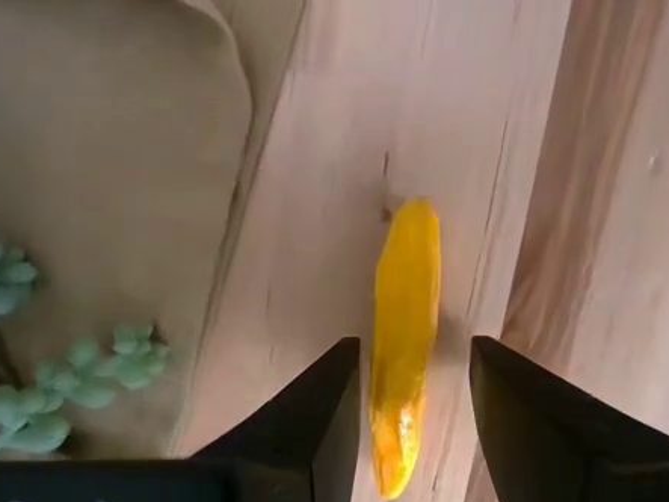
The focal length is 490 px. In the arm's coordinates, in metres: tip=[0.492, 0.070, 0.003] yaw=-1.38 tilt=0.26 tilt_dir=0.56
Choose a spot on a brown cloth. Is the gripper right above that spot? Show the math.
Brown cloth: pixel (79, 115)
Going straight down, the gripper lands at: (421, 356)
Offset right in the picture ≈ -0.074 m
Offset up in the picture ≈ 0.053 m
Picture right, in the arm's axes = (cos(yaw), sin(yaw)) = (cos(-1.38), sin(-1.38)) = (0.190, -0.982)
Picture up, in the arm's axes = (-sin(yaw), cos(yaw)) = (0.982, 0.190)
Move = offset right * picture right + offset up * picture up = -0.074 * (0.190, -0.982) + 0.053 * (0.982, 0.190) = (0.038, 0.083) m
Goal = tip + move = (0.492, 0.070) + (0.038, 0.083) = (0.530, 0.153) m
Length of the move = sqrt(0.038^2 + 0.083^2) = 0.091 m
Lined up (within 0.02 m)? 0.091 >= 0.02, so no
